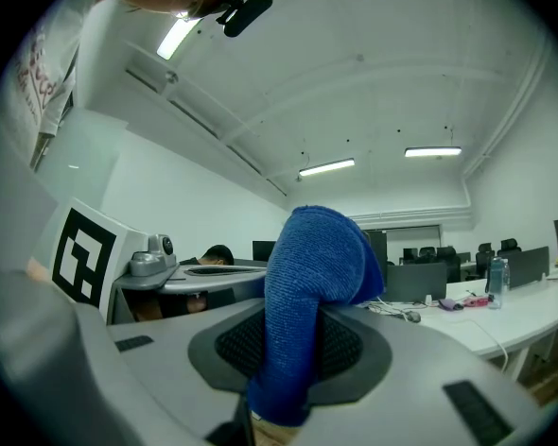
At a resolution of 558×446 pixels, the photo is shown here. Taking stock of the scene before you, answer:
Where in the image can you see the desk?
(524, 317)

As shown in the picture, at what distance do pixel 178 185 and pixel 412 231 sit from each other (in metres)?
5.22

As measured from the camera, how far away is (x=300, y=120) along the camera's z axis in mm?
2369

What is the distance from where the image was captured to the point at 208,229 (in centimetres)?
244.3

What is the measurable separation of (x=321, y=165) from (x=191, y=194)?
251.0 centimetres

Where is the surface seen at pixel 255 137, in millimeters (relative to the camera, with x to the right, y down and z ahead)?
(-528, -1885, 2894)

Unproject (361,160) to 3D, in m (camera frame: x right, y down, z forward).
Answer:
(1.986, -1.555, 3.003)

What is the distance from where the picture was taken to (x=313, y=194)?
14.469ft

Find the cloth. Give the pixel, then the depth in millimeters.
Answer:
(310, 288), 79 millimeters

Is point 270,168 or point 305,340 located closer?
point 305,340

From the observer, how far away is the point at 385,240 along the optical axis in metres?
0.69

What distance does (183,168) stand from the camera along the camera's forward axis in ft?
7.12

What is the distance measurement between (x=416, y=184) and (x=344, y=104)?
270.0cm

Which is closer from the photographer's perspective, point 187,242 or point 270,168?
point 187,242

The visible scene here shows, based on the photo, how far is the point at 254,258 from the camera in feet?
5.10

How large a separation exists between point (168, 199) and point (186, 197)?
306 mm

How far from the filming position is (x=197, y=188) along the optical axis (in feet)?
7.71

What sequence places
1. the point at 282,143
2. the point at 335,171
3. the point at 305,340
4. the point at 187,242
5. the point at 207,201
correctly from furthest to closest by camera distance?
1. the point at 335,171
2. the point at 282,143
3. the point at 207,201
4. the point at 187,242
5. the point at 305,340

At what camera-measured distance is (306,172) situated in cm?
298.8
